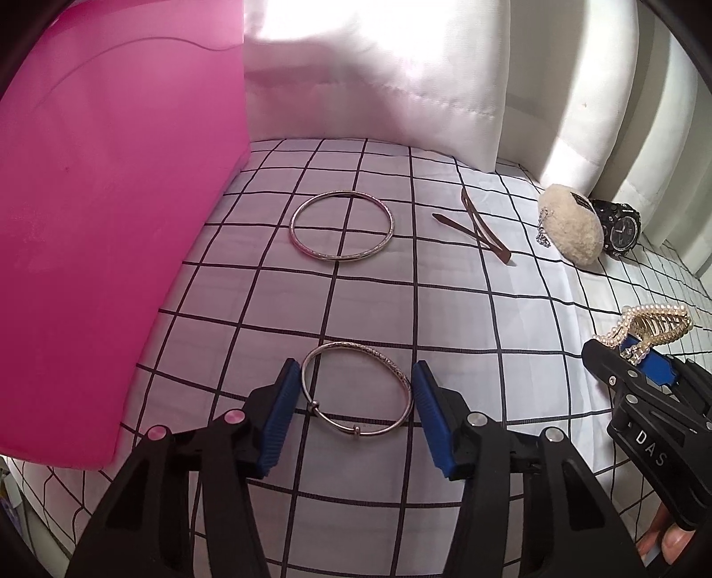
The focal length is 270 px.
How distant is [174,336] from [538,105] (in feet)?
1.26

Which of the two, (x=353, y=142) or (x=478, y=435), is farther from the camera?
(x=353, y=142)

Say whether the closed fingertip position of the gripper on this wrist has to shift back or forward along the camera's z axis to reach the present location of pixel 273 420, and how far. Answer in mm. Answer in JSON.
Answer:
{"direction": "back", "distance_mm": 54}

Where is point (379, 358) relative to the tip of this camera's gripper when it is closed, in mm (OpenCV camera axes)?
(11, -5, 0)

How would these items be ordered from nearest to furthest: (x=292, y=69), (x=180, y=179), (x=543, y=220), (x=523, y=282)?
(x=180, y=179)
(x=523, y=282)
(x=543, y=220)
(x=292, y=69)

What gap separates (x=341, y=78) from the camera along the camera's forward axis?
21.3cm

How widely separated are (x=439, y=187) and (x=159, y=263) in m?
0.22

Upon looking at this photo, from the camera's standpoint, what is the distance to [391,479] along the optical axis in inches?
3.91

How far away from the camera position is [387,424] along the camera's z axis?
11.3 centimetres

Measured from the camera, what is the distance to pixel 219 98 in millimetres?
142

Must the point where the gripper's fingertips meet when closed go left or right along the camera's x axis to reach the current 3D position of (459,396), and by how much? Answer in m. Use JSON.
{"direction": "right", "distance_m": 0.036}

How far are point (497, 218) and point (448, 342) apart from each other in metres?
0.12

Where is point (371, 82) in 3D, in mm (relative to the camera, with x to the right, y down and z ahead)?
(15, -217, 213)

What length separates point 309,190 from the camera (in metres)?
0.20

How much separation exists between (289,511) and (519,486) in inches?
4.29

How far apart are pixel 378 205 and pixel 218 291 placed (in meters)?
0.13

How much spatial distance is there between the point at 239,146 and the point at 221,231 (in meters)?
0.09

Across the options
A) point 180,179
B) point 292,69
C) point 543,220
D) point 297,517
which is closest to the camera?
point 297,517

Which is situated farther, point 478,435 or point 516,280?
point 516,280

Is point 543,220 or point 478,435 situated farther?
point 543,220

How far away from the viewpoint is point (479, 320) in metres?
0.14

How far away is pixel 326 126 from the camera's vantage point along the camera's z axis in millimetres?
257

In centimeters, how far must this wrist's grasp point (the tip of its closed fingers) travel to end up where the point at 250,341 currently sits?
5.7

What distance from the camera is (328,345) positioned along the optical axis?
0.13 meters

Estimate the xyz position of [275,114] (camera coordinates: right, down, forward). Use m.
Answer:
(-0.091, -0.206, 0.246)

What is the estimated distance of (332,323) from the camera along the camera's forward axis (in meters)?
0.14

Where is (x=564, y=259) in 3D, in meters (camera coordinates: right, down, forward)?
(0.168, -0.030, 0.173)
